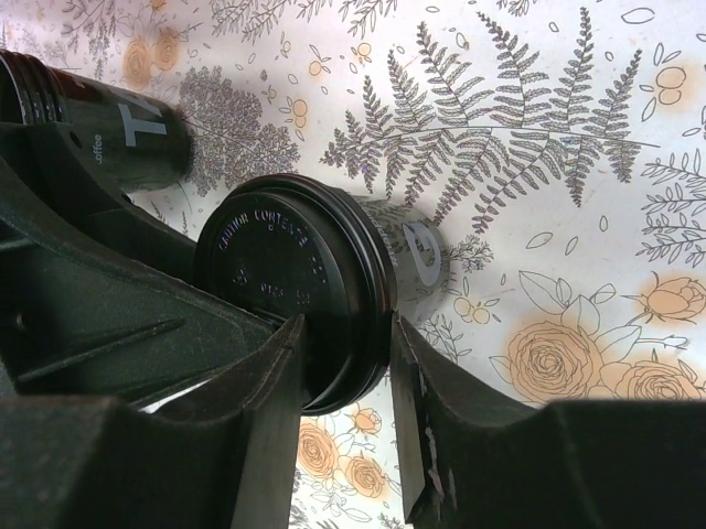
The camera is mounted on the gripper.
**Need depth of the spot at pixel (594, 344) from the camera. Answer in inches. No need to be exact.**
7 inches

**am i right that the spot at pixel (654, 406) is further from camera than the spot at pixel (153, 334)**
no

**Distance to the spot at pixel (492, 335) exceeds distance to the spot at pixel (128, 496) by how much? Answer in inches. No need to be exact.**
7 inches

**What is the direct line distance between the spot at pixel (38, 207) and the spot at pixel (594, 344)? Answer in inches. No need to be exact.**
8 inches

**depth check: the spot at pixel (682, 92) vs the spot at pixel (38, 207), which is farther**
the spot at pixel (682, 92)

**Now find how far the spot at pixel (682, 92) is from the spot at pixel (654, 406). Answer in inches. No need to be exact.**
7 inches

